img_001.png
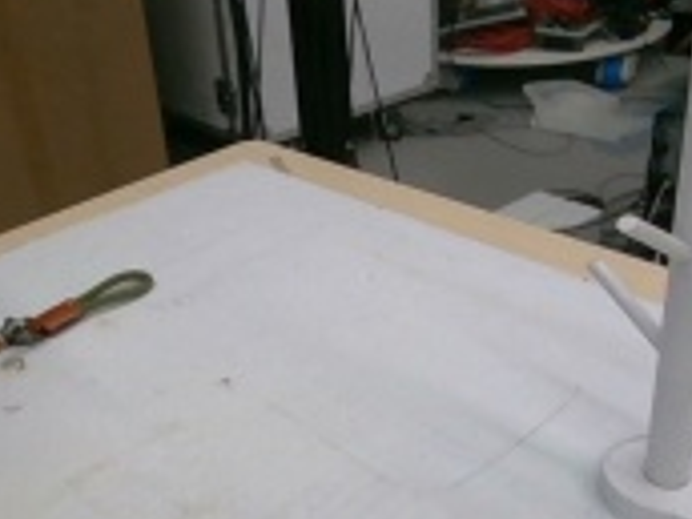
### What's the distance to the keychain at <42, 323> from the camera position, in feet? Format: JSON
{"estimate_ft": 2.0}

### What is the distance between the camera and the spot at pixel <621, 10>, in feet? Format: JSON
{"estimate_ft": 10.7}

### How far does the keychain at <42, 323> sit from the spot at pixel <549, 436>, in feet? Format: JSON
{"estimate_ft": 1.2}

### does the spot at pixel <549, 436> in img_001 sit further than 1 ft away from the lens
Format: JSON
{"estimate": true}

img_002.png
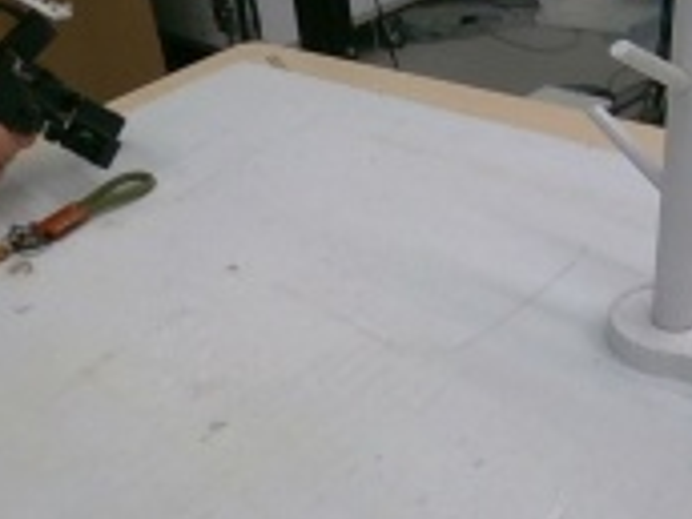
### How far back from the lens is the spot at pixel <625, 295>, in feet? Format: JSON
{"estimate_ft": 1.5}

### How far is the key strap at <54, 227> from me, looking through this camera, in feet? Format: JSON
{"estimate_ft": 2.0}

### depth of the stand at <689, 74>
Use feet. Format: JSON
{"estimate_ft": 1.2}

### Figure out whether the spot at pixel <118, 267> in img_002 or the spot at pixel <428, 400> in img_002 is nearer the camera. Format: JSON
{"estimate": "spot at pixel <428, 400> in img_002"}

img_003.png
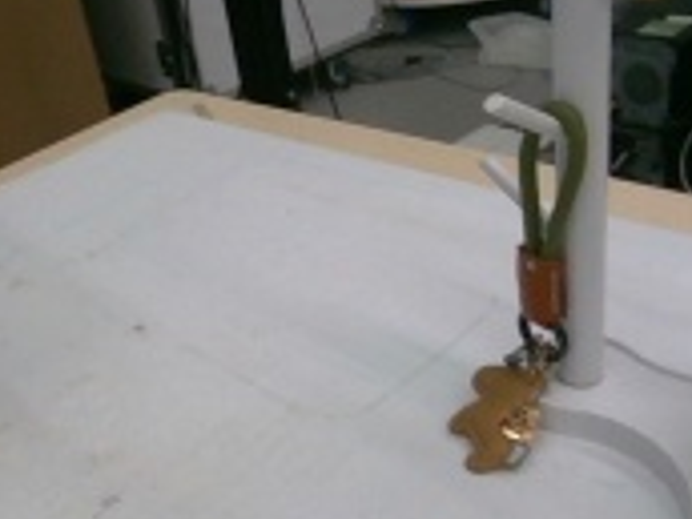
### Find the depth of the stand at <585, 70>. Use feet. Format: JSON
{"estimate_ft": 1.1}

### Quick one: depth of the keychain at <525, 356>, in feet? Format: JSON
{"estimate_ft": 1.4}

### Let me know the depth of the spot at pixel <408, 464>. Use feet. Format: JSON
{"estimate_ft": 1.3}

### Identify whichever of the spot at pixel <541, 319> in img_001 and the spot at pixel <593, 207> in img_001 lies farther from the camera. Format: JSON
{"estimate": "spot at pixel <593, 207> in img_001"}

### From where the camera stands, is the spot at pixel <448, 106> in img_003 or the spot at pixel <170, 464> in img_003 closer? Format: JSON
{"estimate": "spot at pixel <170, 464> in img_003"}

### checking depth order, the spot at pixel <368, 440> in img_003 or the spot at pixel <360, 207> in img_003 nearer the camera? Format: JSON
{"estimate": "spot at pixel <368, 440> in img_003"}

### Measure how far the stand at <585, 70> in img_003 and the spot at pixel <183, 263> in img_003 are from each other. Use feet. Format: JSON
{"estimate_ft": 1.1}

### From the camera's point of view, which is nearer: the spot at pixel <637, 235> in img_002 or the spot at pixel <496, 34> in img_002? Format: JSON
{"estimate": "spot at pixel <637, 235> in img_002"}

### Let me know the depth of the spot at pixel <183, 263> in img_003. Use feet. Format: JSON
{"estimate_ft": 1.9}

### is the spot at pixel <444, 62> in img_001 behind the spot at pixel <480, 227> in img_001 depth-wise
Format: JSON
{"estimate": true}

